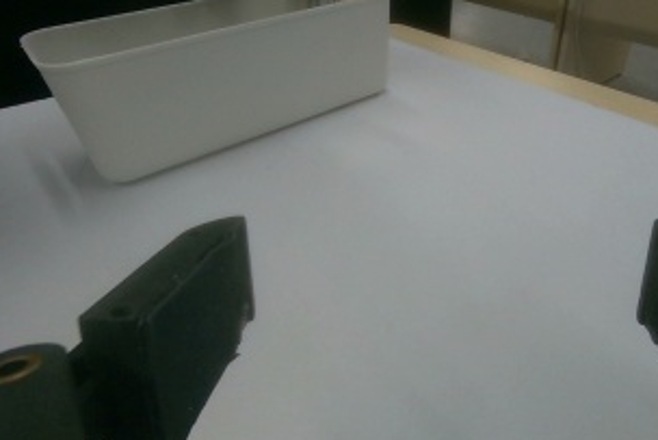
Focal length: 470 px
Prompt: Give the true size of the white bin along its longest axis. (Unit: millimeters)
Response: 255 millimetres.

